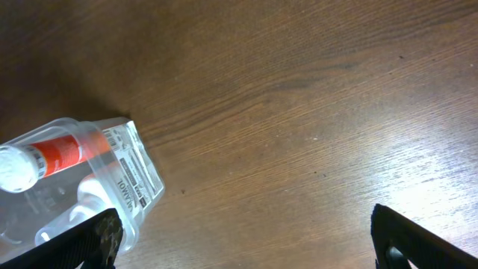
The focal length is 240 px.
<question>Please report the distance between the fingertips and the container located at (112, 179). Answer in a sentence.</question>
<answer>Measured at the fingertips, my distance to the container located at (112, 179) is 17.0 cm.</answer>
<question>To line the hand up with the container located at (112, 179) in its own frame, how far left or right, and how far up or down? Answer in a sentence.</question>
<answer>The in-plane displacement from the gripper axis to the container located at (112, 179) amounts to 11.5 cm left and 5.9 cm down.</answer>
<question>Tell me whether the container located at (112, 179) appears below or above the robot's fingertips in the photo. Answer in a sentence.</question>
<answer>The container located at (112, 179) appears above the robot's fingertips in the photo.</answer>
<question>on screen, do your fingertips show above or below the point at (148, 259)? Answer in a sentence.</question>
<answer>The fingertips appear above the point at (148, 259) in the photo.</answer>
